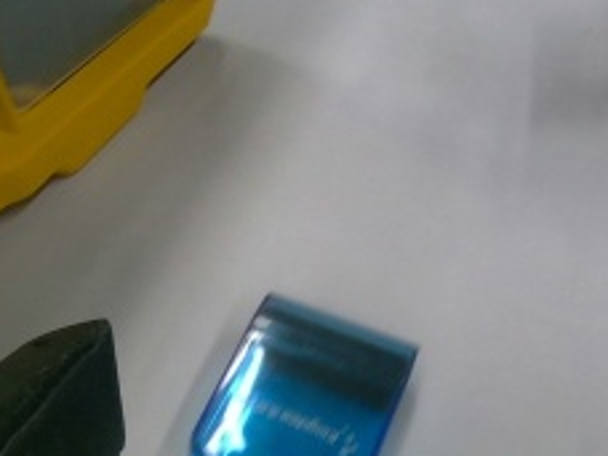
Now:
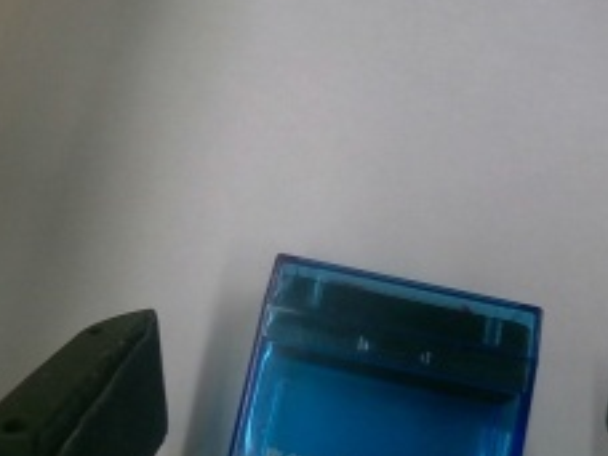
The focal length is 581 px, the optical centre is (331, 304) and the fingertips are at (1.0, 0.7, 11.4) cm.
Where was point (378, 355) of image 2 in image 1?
[315, 357]
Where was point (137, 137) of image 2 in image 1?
[195, 227]
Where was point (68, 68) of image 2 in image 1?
[162, 184]
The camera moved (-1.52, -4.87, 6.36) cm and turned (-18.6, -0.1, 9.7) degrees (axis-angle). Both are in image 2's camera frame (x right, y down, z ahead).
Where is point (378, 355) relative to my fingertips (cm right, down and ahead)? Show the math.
In image 1: (315, 357)
Lens distortion: small
Without the rotation = (315, 357) rotated by (18.6, 0.1, -9.7) degrees = (309, 169)
Shift in y = 169 − 355 = -186 px
Pixels from centre = 169 − 304 = -135 px
Depth = (focal length × move down − pixels from centre × move ahead) ÷ shift = (581 × (-4.87) − (-135) × 6.36) ÷ (-186) = (-2829.47 − (-858.6)) ÷ (-186) = -1970.87 ÷ (-186) = 10.6 cm
Right of the camera = (x − centre x) × depth ÷ focal length = (378 − 331) × 10.6 ÷ 581 = 0.9 cm
Down from the camera = (y − centre y) × depth ÷ focal length = (355 − 304) × 10.6 ÷ 581 = 0.9 cm
From the fingertips = (right, down, depth) − fingertips = (0.9, 0.9, 10.6) − (1.0, 0.7, 11.4) = (-0.1, 0.2, -0.8) cm
Would the fingertips close on that exact spot? yes
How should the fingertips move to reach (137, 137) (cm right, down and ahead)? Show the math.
In image 1: (195, 227)
Lens distortion: small
Without the rotation = (195, 227) rotated by (18.6, 0.1, -9.7) degrees = (154, 48)
Shift in y = 48 − 137 = -89 px
Pixels from centre = 48 − 304 = -256 px
Depth = (focal length × move down − pixels from centre × move ahead) ÷ shift = (581 × (-4.87) − (-256) × 6.36) ÷ (-89) = (-2829.47 − (-1628.16)) ÷ (-89) = -1201.31 ÷ (-89) = 13.5 cm
Right of the camera = (x − centre x) × depth ÷ focal length = (137 − 331) × 13.5 ÷ 581 = -4.5 cm
Down from the camera = (y − centre y) × depth ÷ focal length = (137 − 304) × 13.5 ÷ 581 = -3.9 cm
From the fingertips = (right, down, depth) − fingertips = (-4.5, -3.9, 13.5) − (1.0, 0.7, 11.4) = (-5.5, -4.6, 2.1) cm
Would the fingertips close on that exact spot? no
